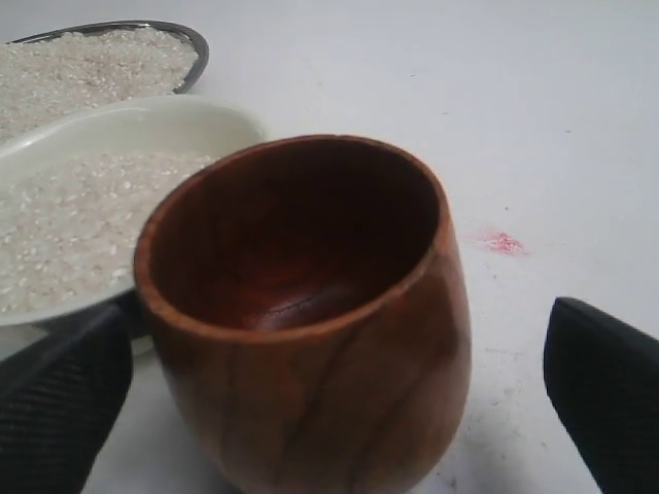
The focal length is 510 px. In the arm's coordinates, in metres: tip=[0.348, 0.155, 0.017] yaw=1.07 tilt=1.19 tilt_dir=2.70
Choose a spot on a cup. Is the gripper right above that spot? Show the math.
Cup: at (310, 340)
Going straight down, the gripper lands at: (350, 448)
Error right in the image: about -0.001 m
Error up in the image: about -0.017 m, ignoring height (the point only appears above the landing spot because of the viewpoint)
Image right, in the arm's axes = (cos(yaw), sin(yaw)) = (cos(1.07), sin(1.07)) = (0.480, 0.877)
Image up, in the arm's axes = (-sin(yaw), cos(yaw)) = (-0.877, 0.480)
Move = error right * image right + error up * image up = -0.001 * (0.480, 0.877) + (-0.017) * (-0.877, 0.480) = (0.014, -0.009) m
Target = tip + move = (0.348, 0.155) + (0.014, -0.009) = (0.362, 0.146) m
Distance to move = sqrt(0.014^2 + (-0.009)^2) = 0.017 m
Lined up (within 0.02 m)? 0.017 < 0.02, so yes
